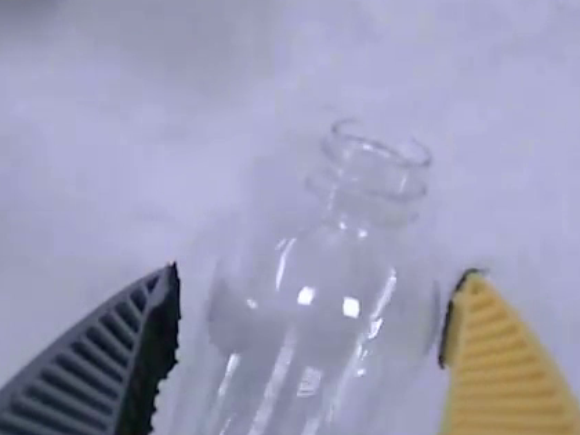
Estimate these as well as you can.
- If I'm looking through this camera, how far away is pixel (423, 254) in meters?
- 0.151 m
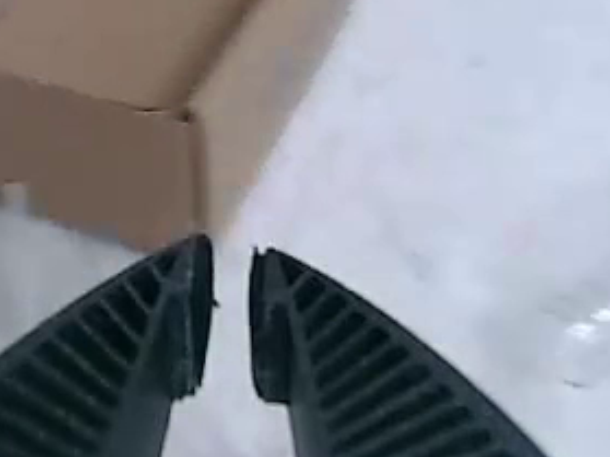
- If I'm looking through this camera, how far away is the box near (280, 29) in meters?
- 0.260 m
